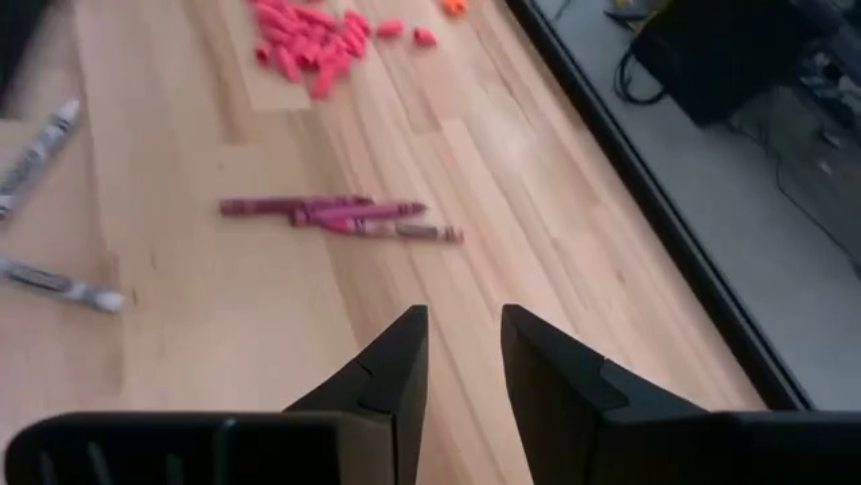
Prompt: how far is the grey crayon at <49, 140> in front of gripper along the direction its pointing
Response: Roughly 14.6 centimeters.

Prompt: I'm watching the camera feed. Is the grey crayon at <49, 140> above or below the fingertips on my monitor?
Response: Above.

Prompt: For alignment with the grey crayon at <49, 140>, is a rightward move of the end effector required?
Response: No.

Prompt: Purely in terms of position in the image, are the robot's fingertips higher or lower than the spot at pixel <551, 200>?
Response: Lower.

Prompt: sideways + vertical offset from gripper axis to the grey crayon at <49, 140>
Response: 22.0 centimeters left; 2.6 centimeters up.

